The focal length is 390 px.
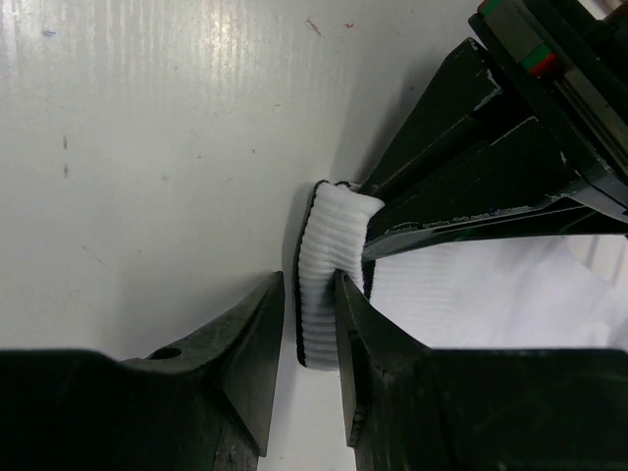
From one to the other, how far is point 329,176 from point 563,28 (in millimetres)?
85

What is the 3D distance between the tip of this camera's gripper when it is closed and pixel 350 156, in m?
0.052

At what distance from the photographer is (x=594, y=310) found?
267 millimetres

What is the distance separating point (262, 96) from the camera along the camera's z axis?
13.3 centimetres

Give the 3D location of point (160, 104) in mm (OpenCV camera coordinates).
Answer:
(-50, -40, 120)

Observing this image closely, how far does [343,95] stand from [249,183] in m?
0.049

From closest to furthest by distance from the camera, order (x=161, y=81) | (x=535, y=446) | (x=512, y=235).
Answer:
1. (x=535, y=446)
2. (x=161, y=81)
3. (x=512, y=235)

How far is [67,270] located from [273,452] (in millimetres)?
118

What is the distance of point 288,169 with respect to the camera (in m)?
0.143

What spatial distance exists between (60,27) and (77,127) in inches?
1.03

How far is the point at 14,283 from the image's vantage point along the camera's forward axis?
0.114m

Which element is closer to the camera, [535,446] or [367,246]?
[535,446]

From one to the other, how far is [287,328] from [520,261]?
141 millimetres

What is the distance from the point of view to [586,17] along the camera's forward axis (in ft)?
0.334

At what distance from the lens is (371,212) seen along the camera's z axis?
0.131 metres

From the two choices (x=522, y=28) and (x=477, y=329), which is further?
(x=477, y=329)

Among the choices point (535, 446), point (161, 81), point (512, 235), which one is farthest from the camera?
point (512, 235)

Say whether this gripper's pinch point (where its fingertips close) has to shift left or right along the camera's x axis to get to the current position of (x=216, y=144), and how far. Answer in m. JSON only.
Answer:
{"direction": "left", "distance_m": 0.030}

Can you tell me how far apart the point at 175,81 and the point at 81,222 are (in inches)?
2.05

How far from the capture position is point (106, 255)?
0.123m

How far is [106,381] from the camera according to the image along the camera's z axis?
3.7cm

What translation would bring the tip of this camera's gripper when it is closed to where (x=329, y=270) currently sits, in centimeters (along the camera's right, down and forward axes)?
(0.8, -0.5, -0.8)

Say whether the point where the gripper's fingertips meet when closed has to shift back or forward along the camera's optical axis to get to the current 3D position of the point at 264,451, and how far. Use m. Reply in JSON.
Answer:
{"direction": "back", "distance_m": 0.043}

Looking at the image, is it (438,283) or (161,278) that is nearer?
(161,278)

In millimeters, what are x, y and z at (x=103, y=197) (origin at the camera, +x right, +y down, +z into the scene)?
(-68, -11, 119)

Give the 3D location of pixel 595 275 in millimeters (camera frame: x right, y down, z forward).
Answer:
(184, 28, 257)

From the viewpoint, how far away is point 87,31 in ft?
0.351
